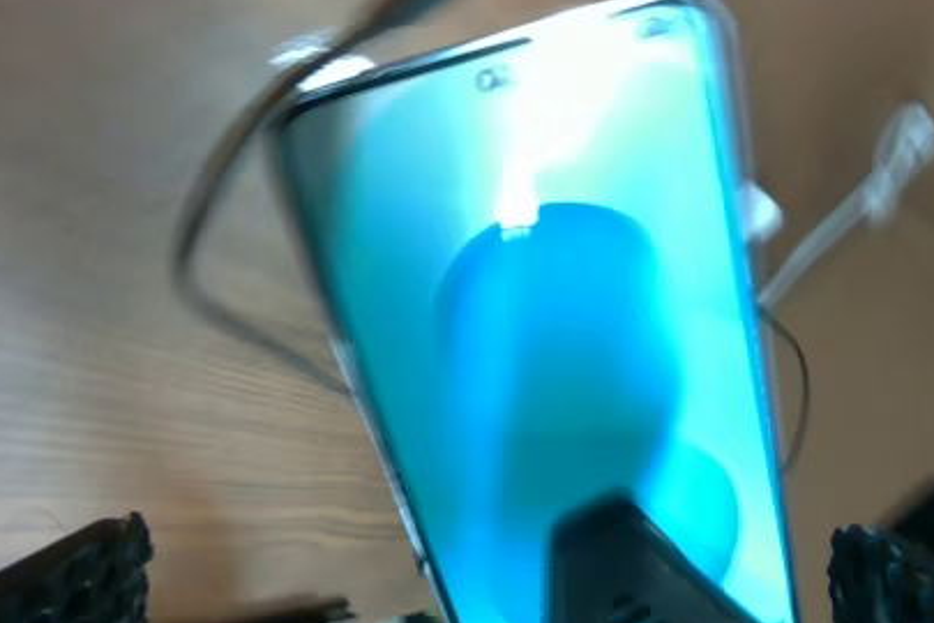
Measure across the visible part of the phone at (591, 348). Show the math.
Actual size ≈ 7.1 cm
Opposite edges: (359, 400), (755, 312)
Apparent size = √((755 − 359)² + (400 − 312)²) = 406 px
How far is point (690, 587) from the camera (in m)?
0.135
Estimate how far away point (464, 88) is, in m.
0.110
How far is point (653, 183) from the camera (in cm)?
12.0
